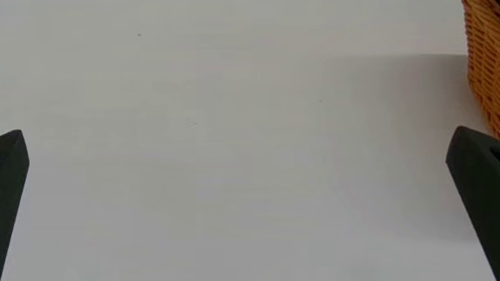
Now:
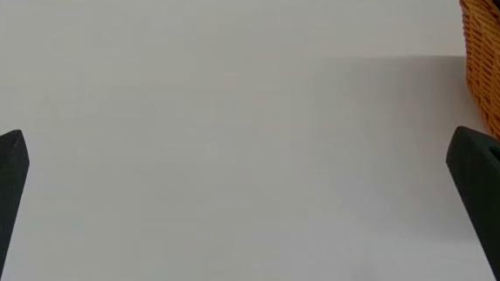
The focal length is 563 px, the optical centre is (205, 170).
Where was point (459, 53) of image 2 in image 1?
[461, 52]
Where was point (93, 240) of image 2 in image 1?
[92, 240]
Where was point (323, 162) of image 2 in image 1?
[323, 161]
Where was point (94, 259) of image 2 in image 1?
[93, 260]
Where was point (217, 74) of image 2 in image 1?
[218, 73]
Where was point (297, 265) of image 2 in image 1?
[298, 266]
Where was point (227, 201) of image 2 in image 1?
[227, 201]
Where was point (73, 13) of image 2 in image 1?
[72, 11]
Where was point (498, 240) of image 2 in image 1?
on the gripper
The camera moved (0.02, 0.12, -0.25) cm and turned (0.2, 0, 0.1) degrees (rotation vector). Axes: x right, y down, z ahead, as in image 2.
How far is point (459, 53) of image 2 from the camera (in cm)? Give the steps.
Same point in image 1: (461, 52)
Lens distortion: small
Corrected for the turn = (461, 52) rotated by (-0.2, 0, -0.1) degrees = (461, 54)
Disparity in x = 461 − 459 = 2 px, too small to triangulate
Estimated depth ≈ 51.6 cm
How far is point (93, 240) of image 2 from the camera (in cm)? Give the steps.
Same point in image 1: (92, 240)
Lens distortion: small
Corrected for the turn = (92, 240) rotated by (-0.2, 0, -0.1) degrees = (92, 242)
Disparity in y = 242 − 240 = 2 px, too small to triangulate
Estimated depth ≈ 35.0 cm
